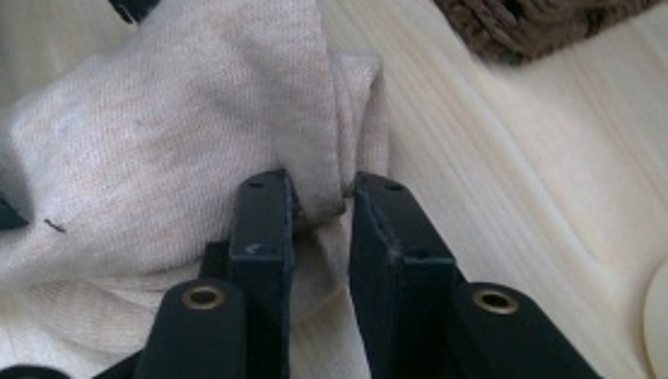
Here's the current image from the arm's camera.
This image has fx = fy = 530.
1. Of the spot at pixel 25,194 and the spot at pixel 485,206, which sits deeper in the scene? Answer in JSON.
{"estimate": "spot at pixel 485,206"}
2. Could you figure out which of the spot at pixel 150,30 and the spot at pixel 541,80 is farther away? Answer in JSON.
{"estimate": "spot at pixel 541,80"}
3. In the actual world, the spot at pixel 143,187 is how far from the spot at pixel 25,194? In cm, please. No need to be exact. Answer in JSON.
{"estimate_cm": 2}
4. I want to know how far the spot at pixel 213,245 is from the camera. In cm, please. No need to be exact. Answer in JSON.
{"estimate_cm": 8}
5. In this picture, how far from the camera is the spot at pixel 208,220? In cm, please. No need to be exact. Answer in JSON.
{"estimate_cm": 8}
6. Can you measure the spot at pixel 541,80 to the spot at pixel 213,245? In cm, please. No need to be exact. Answer in JSON.
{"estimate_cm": 11}
7. What distance separates the spot at pixel 143,187 from the camera? In cm, please. No need to be exact. Answer in JSON.
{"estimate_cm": 7}
